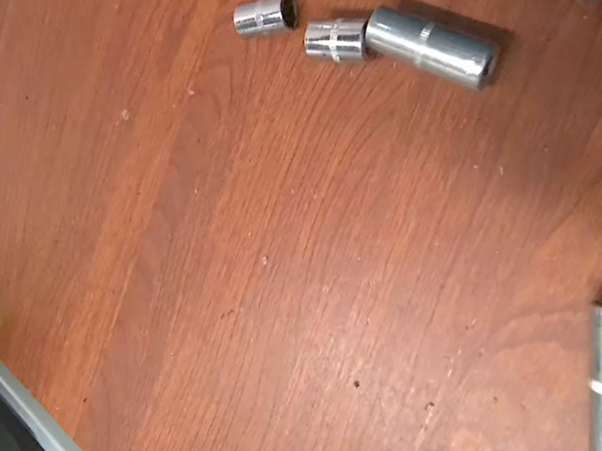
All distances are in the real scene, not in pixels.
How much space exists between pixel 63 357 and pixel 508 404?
0.788 feet

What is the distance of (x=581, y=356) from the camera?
19.7 cm

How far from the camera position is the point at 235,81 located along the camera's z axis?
0.862 ft

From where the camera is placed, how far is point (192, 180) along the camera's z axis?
0.277 meters

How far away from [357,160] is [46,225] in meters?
0.200

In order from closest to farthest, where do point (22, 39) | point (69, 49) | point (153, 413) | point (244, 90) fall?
point (244, 90) → point (153, 413) → point (69, 49) → point (22, 39)

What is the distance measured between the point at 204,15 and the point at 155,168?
76mm

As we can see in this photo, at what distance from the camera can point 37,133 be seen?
33.6cm

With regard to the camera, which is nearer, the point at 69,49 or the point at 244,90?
the point at 244,90

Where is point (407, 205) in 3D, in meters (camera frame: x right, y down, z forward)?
(0.041, -0.008, 0.224)

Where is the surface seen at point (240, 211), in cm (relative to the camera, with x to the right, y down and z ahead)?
(-2.8, -0.7, 26.4)

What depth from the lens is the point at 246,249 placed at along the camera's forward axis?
26.2 cm

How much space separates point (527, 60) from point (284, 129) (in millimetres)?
103

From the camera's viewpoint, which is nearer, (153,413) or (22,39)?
(153,413)

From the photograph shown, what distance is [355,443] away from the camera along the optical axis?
23.9 centimetres

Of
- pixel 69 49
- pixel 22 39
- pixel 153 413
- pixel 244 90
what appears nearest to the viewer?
pixel 244 90

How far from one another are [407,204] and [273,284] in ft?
0.230

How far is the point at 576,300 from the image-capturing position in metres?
0.197

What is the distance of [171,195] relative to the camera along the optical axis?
284mm

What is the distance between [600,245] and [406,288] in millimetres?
69

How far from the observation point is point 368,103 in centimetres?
23.1

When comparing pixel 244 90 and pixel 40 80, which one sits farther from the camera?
pixel 40 80

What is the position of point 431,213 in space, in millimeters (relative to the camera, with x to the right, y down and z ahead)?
(50, -5, 220)
